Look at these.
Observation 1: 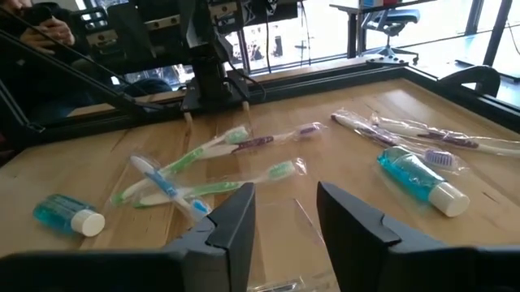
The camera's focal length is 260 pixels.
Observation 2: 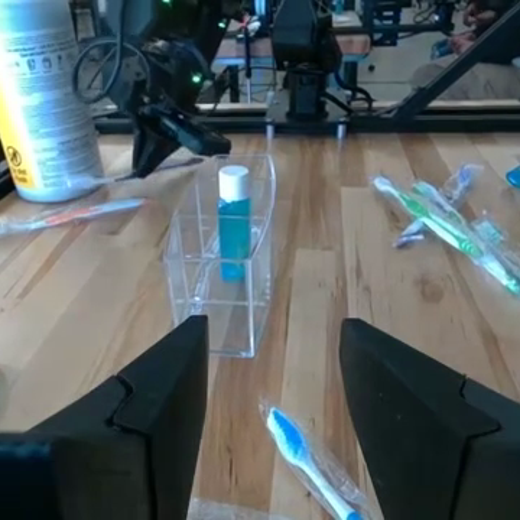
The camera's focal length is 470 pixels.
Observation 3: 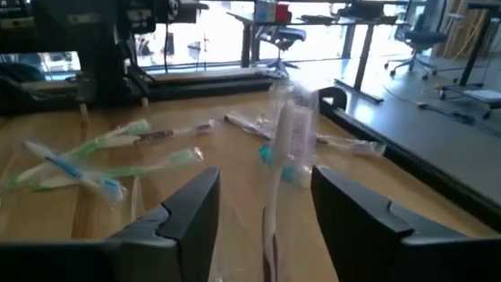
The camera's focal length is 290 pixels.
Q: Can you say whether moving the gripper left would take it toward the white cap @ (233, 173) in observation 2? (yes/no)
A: yes
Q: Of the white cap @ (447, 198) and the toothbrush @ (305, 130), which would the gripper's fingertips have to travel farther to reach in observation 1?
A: toothbrush
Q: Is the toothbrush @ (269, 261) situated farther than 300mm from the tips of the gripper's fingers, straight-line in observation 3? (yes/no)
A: no
